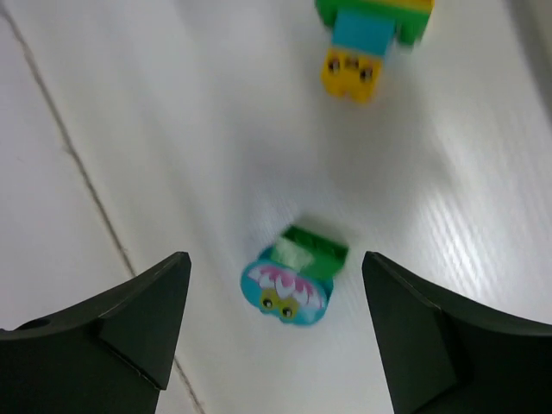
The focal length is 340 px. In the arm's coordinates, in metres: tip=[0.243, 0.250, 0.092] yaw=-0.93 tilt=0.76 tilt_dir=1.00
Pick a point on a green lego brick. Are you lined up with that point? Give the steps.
Green lego brick: at (315, 256)
Where the gripper would land if lowered vertically: (322, 220)
Offset right in the picture ≈ 0.001 m
Offset up in the picture ≈ -0.019 m
Picture right, in the arm's axes = (cos(yaw), sin(yaw)) = (cos(-0.93), sin(-0.93)) = (0.598, -0.802)
Picture up, in the arm's axes = (-sin(yaw), cos(yaw)) = (0.802, 0.598)
Move = offset right * picture right + offset up * picture up = 0.001 * (0.598, -0.802) + (-0.019) * (0.802, 0.598) = (-0.015, -0.012) m
Target = tip + move = (0.243, 0.250) + (-0.015, -0.012) = (0.228, 0.238) m
Distance to move = sqrt((-0.015)^2 + (-0.012)^2) = 0.019 m
Lined up (within 0.02 m)? 0.019 < 0.02, so yes
